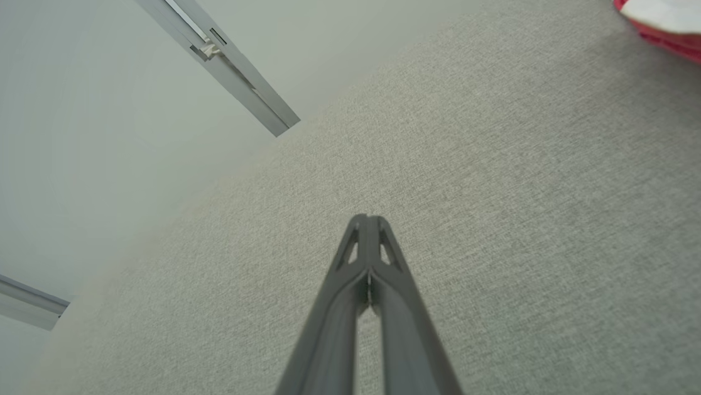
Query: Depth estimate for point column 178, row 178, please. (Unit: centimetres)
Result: About 78.1cm.
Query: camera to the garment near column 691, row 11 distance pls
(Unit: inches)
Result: About 4.5in.
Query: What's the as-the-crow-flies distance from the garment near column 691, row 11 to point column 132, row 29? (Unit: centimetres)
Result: About 74.9cm.
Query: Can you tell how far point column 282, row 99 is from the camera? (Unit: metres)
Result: About 0.695m.
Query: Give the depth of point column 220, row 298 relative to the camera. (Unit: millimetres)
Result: About 256mm.
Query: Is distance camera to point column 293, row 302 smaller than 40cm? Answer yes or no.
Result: Yes.
